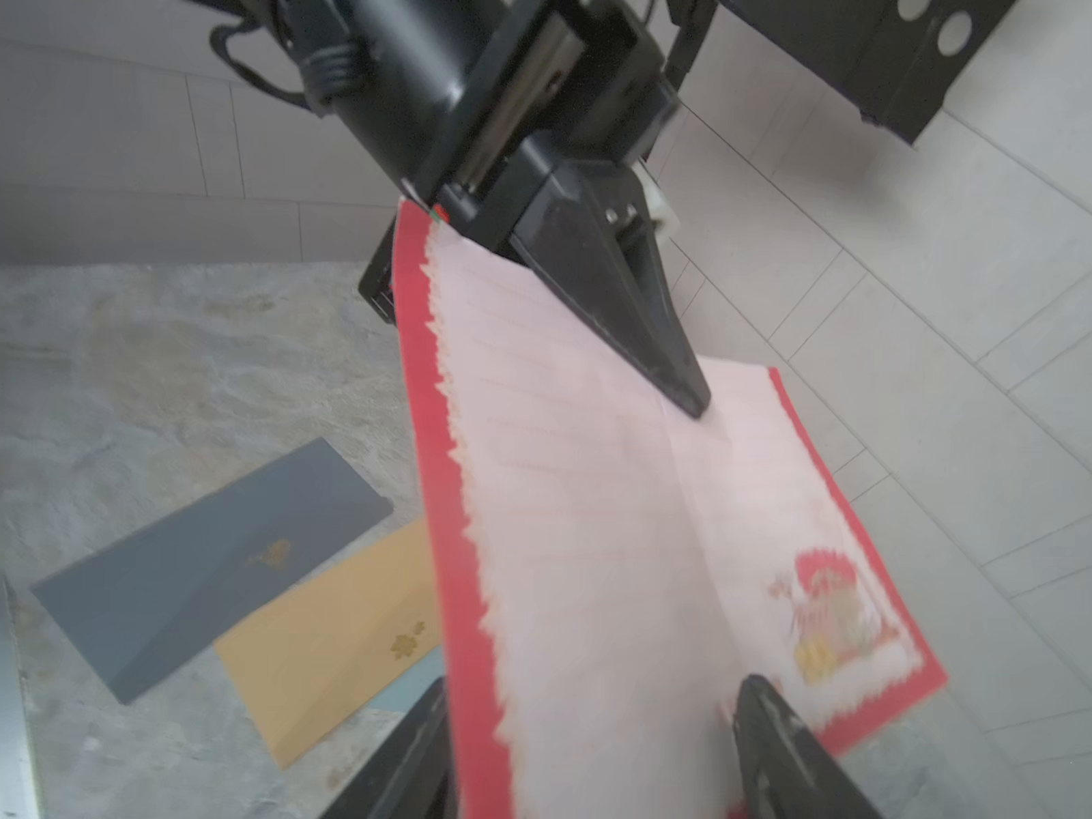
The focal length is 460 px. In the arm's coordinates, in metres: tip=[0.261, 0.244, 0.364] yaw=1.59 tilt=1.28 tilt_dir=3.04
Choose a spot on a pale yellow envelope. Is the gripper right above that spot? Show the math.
Pale yellow envelope: pixel (332, 641)
Spot straight below the gripper: (598, 696)
Offset right in the image: about -0.099 m
Offset up in the image: about 0.127 m
Image right, in the arm's axes = (cos(yaw), sin(yaw)) = (cos(1.59), sin(1.59)) = (-0.019, 1.000)
Image up, in the arm's axes = (-sin(yaw), cos(yaw)) = (-1.000, -0.019)
Move = offset right * image right + offset up * image up = -0.099 * (-0.019, 1.000) + 0.127 * (-1.000, -0.019) = (-0.125, -0.101) m
New position = tip + move = (0.261, 0.244) + (-0.125, -0.101) = (0.136, 0.143) m
Length of the move = sqrt((-0.125)^2 + (-0.101)^2) = 0.161 m
Lined up (within 0.02 m)? 0.161 >= 0.02, so no
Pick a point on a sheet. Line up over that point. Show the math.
Sheet: pixel (654, 555)
Spot straight below the gripper: (598, 696)
Offset right in the image: about 0.010 m
Offset up in the image: about 0.027 m
Image right, in the arm's axes = (cos(yaw), sin(yaw)) = (cos(1.59), sin(1.59)) = (-0.019, 1.000)
Image up, in the arm's axes = (-sin(yaw), cos(yaw)) = (-1.000, -0.019)
Move = offset right * image right + offset up * image up = 0.010 * (-0.019, 1.000) + 0.027 * (-1.000, -0.019) = (-0.027, 0.009) m
New position = tip + move = (0.261, 0.244) + (-0.027, 0.009) = (0.234, 0.253) m
Length of the move = sqrt((-0.027)^2 + 0.009^2) = 0.028 m
Already lined up (within 0.02 m)? 0.028 >= 0.02, so no
